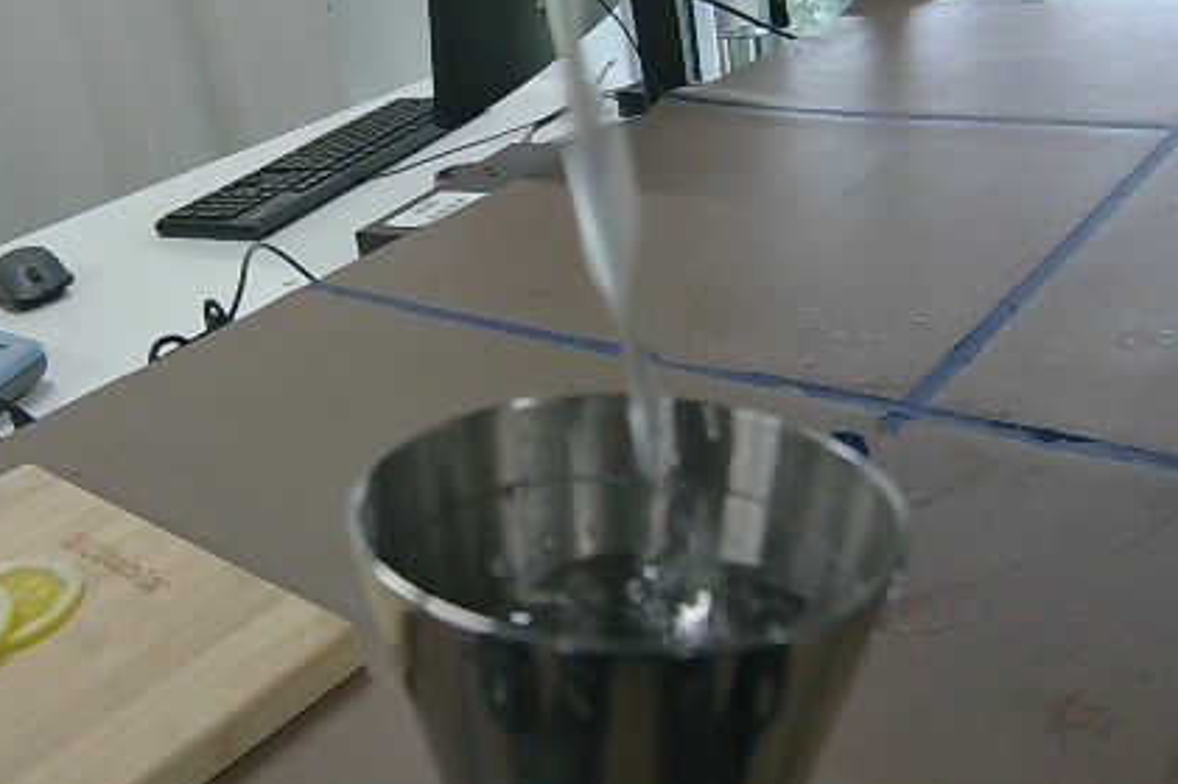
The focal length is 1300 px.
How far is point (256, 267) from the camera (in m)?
1.186
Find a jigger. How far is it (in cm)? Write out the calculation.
Location: (608, 746)
Edges: (393, 653), (860, 653)
Size in pixels = 860 - 393 = 467 px
Actual size ≈ 5.7 cm
Distance from the camera = focal length * actual size / size in pixels = 1300 * 5.7 / 467 = 15.9 cm
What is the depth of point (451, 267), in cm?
80.6
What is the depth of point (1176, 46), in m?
1.008
